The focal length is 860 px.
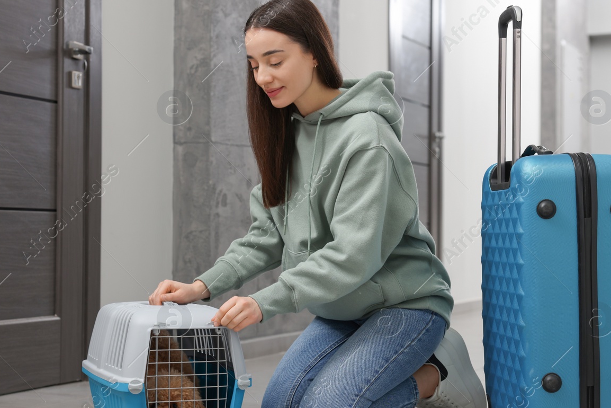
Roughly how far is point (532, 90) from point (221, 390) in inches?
223

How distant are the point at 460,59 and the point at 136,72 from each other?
3038mm

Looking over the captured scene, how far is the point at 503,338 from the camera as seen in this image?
66.6 inches

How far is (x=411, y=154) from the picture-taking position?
478 cm

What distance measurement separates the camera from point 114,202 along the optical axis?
2.80 metres

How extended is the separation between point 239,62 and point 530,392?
192 centimetres

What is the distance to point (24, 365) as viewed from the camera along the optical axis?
8.08 feet

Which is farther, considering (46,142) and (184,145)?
(184,145)

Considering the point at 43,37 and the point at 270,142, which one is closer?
the point at 270,142

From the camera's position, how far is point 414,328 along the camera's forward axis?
1.80 metres

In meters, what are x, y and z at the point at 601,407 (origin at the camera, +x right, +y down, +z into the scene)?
(0.54, 0.37, 1.58)

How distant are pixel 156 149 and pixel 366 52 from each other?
5.13 ft

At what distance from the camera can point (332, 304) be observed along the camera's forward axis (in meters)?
1.83

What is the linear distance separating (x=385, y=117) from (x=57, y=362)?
4.50 ft

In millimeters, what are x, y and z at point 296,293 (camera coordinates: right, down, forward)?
(-18, 168, 1618)

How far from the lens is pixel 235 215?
10.2 feet

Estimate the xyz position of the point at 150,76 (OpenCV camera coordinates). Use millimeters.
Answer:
(-537, -440, 2967)

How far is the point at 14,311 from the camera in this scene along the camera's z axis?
8.04 ft

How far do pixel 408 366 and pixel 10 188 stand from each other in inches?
50.8

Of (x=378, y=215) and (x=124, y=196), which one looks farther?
(x=124, y=196)

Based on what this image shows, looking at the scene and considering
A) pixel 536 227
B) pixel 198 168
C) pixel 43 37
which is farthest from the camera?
pixel 198 168

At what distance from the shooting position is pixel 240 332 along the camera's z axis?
10.4 ft

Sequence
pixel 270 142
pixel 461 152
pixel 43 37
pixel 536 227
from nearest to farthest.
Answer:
pixel 536 227
pixel 270 142
pixel 43 37
pixel 461 152
